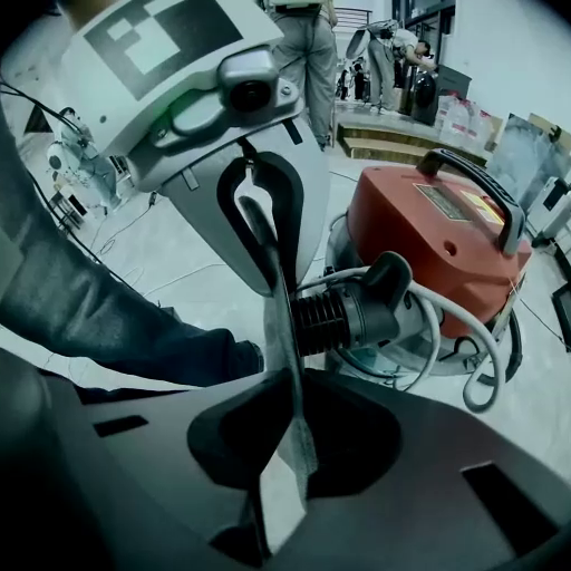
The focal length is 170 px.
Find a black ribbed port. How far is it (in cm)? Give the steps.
Location: (319, 316)
Edge pixels: (313, 295), (326, 350)
Size in pixels = √((326 - 313)² + (350 - 295)²) = 57 px
Real size ≈ 4.4 cm
Depth = focal length × real size / size in pixels = 170 × 4.4 / 57 = 13.1 cm
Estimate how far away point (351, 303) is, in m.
0.12
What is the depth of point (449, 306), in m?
0.09
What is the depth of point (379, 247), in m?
0.14
